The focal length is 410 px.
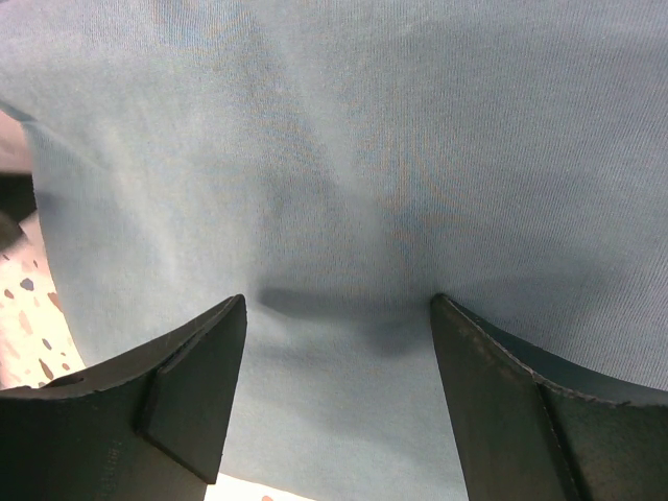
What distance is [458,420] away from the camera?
0.386ft

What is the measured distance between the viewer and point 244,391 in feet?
0.616

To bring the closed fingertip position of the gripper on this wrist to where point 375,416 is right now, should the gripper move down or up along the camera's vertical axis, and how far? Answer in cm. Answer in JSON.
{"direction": "down", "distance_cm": 4.8}

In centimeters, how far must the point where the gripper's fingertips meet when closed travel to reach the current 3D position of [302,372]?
4.1

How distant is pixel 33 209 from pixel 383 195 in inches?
7.39

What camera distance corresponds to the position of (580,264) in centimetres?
11.7

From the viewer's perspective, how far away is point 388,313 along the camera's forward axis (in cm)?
14.7

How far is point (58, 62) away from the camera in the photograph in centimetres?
14.5

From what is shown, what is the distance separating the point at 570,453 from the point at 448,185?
0.078m

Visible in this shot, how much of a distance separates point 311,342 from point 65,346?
21.5 centimetres

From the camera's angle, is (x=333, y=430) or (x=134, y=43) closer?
(x=134, y=43)

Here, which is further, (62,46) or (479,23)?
(62,46)

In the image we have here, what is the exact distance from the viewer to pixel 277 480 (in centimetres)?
20.7

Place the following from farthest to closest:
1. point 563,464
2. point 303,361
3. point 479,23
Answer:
1. point 303,361
2. point 479,23
3. point 563,464

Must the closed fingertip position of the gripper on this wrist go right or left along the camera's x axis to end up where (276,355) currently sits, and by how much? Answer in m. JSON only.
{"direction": "left", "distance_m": 0.026}

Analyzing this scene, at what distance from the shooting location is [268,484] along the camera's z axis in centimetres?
21.2

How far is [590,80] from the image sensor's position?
0.328 feet

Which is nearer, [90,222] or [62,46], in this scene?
[62,46]

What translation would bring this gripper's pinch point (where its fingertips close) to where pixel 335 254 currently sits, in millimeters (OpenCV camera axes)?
(-1, -19, -7)

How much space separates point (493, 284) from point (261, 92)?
0.094 metres

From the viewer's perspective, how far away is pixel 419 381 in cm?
15.6

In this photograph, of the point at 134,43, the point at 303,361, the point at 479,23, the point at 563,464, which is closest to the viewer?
the point at 563,464

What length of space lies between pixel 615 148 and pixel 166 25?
0.439 feet

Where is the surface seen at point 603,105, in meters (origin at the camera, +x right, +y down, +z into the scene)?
(0.065, -0.038, 0.101)

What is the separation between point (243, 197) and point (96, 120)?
0.067 m

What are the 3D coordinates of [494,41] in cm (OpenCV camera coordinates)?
(3.9, -5.5, 10.3)

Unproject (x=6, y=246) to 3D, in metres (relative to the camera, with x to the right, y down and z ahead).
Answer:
(-0.122, -0.004, 0.147)
